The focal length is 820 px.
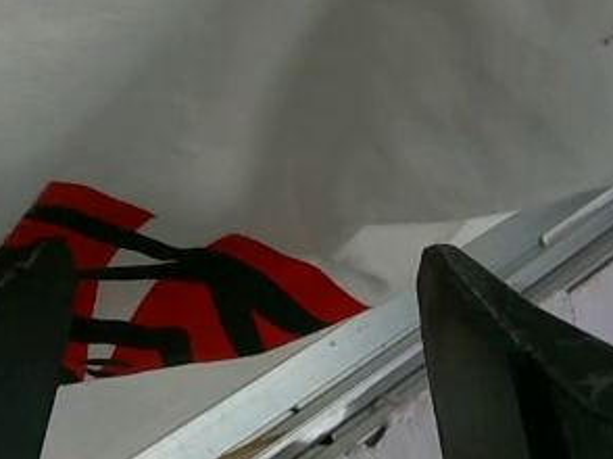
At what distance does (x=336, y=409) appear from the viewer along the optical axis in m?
0.330

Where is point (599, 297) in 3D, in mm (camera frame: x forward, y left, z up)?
(402, -140, -32)

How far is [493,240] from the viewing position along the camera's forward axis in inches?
14.49

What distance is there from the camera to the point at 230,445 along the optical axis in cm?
30.8

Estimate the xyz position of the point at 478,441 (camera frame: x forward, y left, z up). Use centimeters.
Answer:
(10.9, -2.2, -2.7)

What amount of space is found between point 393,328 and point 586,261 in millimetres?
115

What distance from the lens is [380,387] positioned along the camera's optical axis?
0.342 m

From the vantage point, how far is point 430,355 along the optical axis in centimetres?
14.3

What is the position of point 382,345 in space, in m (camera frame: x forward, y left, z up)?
(0.340, -0.031, -0.047)

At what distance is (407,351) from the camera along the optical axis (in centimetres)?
34.7

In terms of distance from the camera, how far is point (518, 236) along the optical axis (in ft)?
1.230

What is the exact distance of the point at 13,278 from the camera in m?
0.120

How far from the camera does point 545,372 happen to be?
89 mm
